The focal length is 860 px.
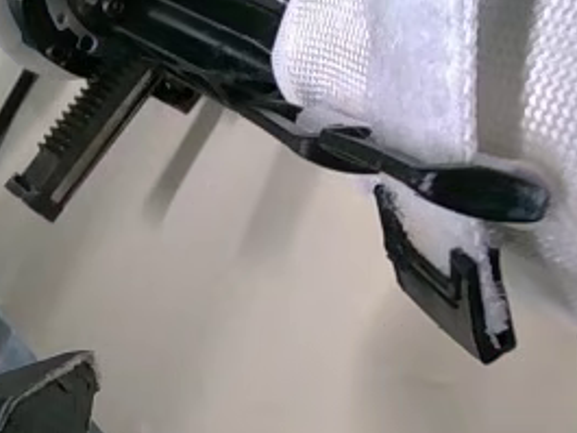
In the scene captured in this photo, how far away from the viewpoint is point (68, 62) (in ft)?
0.719

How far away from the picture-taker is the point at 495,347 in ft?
0.355

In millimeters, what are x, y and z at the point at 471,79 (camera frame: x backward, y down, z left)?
(-85, -13, -18)

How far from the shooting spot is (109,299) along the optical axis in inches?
9.81

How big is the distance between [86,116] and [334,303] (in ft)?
0.269

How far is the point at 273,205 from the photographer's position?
0.214m

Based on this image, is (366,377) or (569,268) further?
(366,377)

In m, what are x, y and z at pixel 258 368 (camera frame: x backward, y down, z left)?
(-0.196, 0.036, 0.007)

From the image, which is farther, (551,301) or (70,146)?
(70,146)

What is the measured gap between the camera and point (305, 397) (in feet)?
0.597

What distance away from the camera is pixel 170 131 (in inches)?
10.13

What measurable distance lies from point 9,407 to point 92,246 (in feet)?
0.635

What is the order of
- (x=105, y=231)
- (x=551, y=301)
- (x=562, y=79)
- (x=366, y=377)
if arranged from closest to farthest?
(x=562, y=79) → (x=551, y=301) → (x=366, y=377) → (x=105, y=231)

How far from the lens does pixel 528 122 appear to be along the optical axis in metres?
0.085

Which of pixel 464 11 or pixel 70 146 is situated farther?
pixel 70 146

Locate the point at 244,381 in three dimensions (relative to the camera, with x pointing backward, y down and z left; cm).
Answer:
(-19.7, 3.9, 1.0)

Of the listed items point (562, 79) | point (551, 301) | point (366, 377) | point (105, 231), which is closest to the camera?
point (562, 79)

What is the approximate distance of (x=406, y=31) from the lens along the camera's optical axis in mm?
92

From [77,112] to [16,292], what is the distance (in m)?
0.095

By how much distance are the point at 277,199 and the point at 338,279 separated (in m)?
0.034

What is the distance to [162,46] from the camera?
0.188m

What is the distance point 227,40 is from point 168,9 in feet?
0.062

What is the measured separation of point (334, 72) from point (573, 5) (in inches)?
2.15
